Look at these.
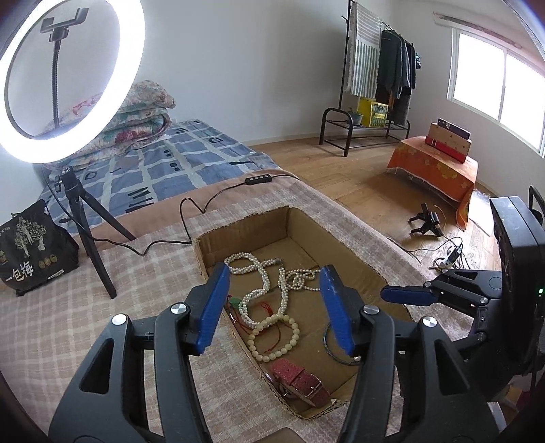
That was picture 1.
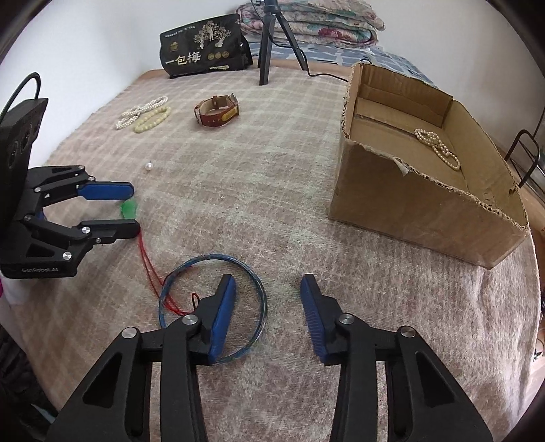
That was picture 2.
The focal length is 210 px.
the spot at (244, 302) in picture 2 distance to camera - 11.7 centimeters
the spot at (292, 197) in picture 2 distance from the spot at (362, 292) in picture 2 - 8.4 centimeters
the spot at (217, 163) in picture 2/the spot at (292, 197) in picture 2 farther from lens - the spot at (217, 163) in picture 2
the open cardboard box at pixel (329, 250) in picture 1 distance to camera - 29.1 centimeters
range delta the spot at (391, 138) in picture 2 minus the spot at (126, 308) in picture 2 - 7.8 centimeters
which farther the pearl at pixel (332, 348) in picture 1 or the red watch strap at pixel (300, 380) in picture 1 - the pearl
